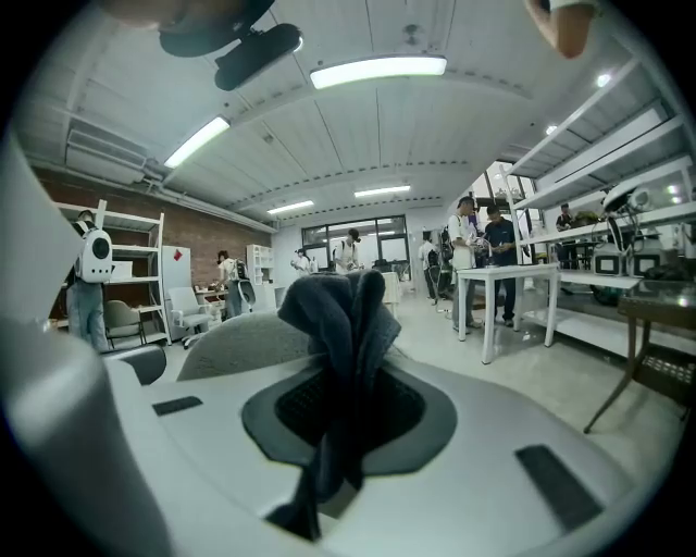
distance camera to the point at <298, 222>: 209.9 in
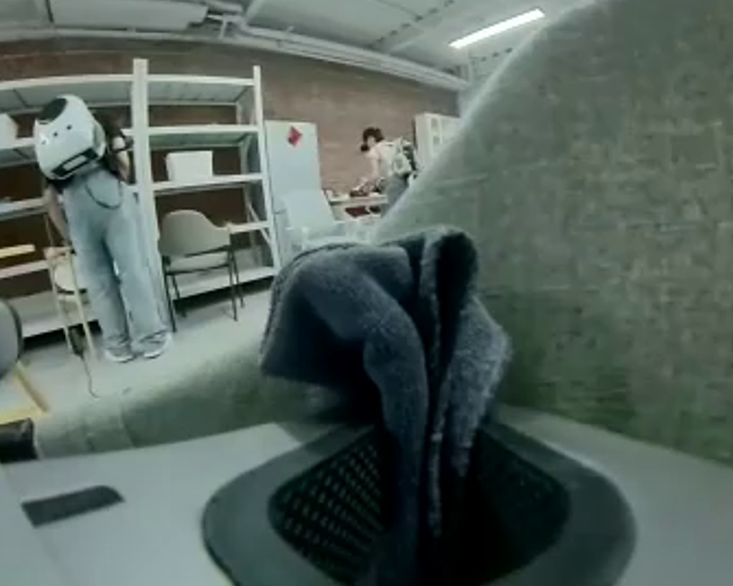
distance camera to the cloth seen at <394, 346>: 3.8 in
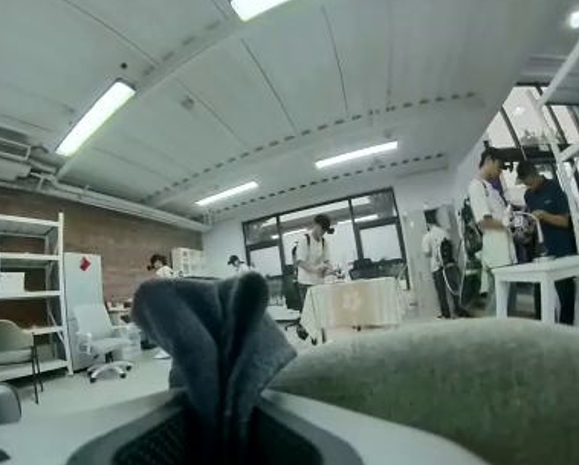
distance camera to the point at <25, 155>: 62.8 in
